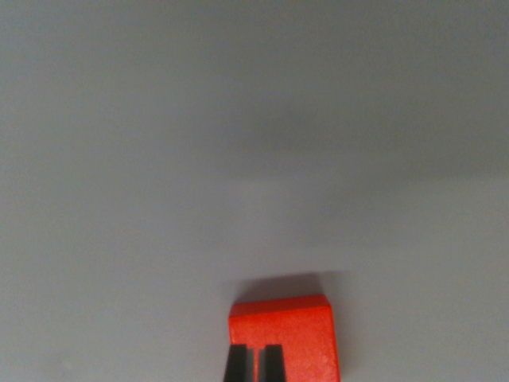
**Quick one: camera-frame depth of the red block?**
The depth is 21.0 cm.

